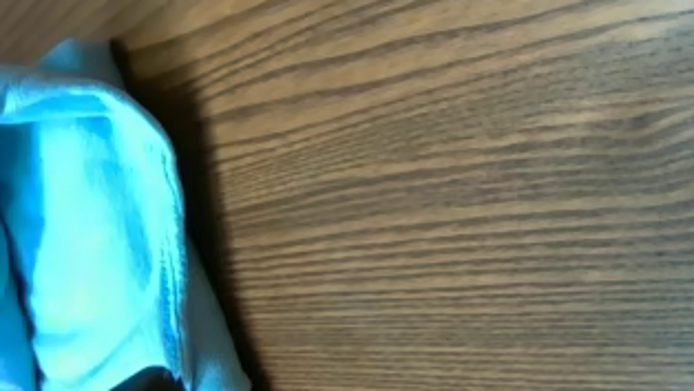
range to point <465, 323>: 22.1 cm
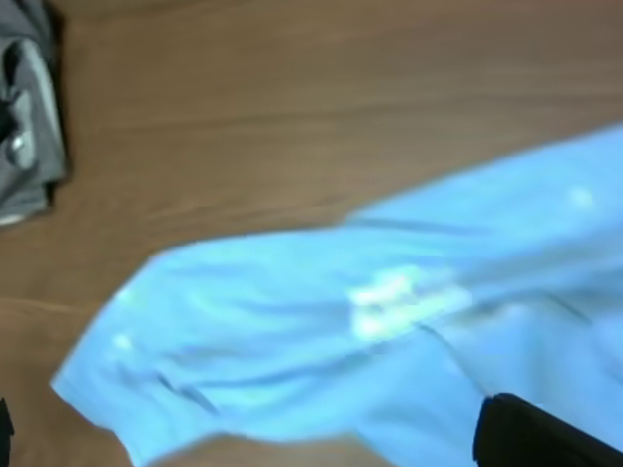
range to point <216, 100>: 55.6 cm
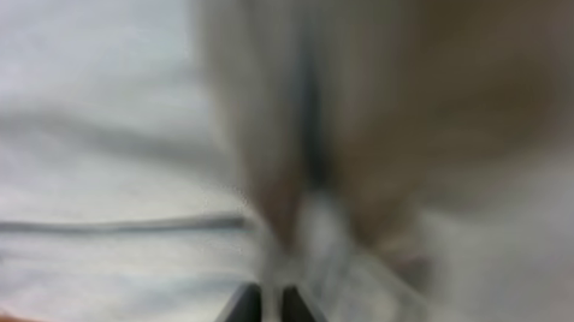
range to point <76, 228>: 14.6 cm
